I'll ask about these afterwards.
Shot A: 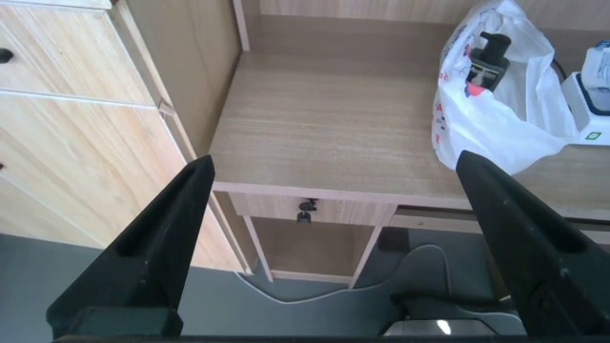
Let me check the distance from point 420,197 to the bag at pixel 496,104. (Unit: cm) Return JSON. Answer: {"result_cm": 16.0}
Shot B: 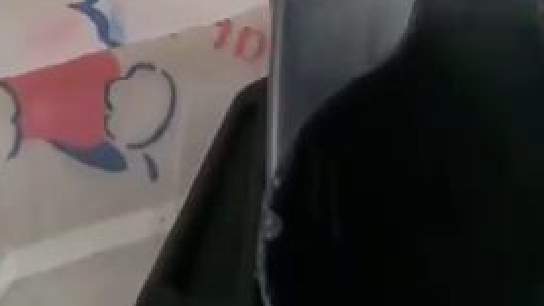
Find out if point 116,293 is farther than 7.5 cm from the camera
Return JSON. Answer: {"result": true}
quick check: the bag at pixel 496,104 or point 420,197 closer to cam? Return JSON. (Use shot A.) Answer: {"result": "bag at pixel 496,104"}
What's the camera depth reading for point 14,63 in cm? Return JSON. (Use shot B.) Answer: {"result_cm": 16.5}
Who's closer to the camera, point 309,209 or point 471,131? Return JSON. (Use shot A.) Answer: {"result": "point 471,131"}
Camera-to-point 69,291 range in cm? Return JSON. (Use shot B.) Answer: {"result_cm": 18.6}
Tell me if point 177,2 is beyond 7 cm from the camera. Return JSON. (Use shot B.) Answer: {"result": true}
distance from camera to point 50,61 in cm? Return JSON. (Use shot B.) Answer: {"result_cm": 16.7}
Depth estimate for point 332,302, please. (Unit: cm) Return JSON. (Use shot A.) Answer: {"result_cm": 106.9}
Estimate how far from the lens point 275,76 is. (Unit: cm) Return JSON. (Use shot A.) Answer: {"result_cm": 62.1}
